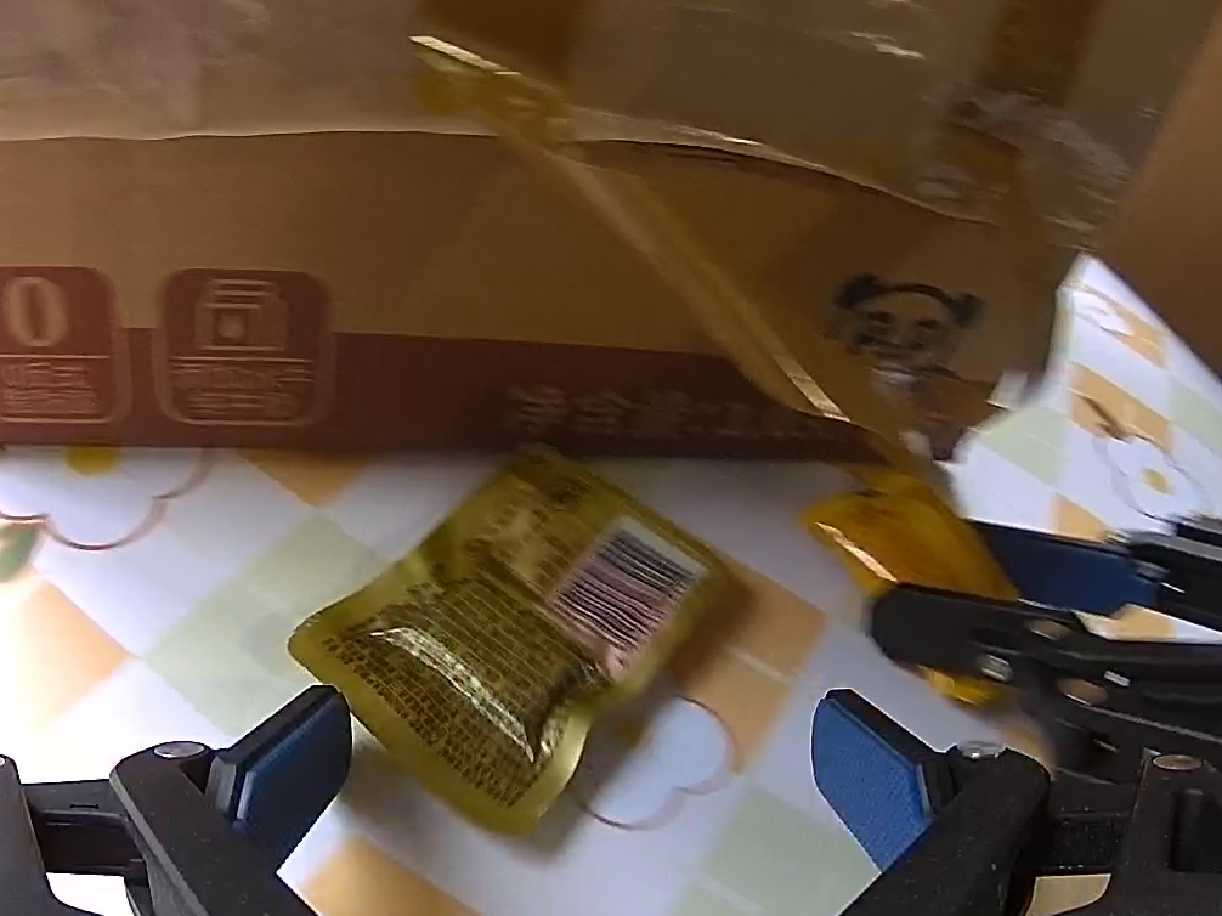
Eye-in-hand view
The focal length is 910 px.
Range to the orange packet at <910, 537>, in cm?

Maybe 22 centimetres.

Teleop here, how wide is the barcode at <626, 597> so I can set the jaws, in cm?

It's about 2 centimetres across.

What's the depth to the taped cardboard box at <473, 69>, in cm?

Close to 15 centimetres.

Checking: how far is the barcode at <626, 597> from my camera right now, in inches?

I'd estimate 8 inches.

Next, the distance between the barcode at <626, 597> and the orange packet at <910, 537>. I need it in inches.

Roughly 3 inches.

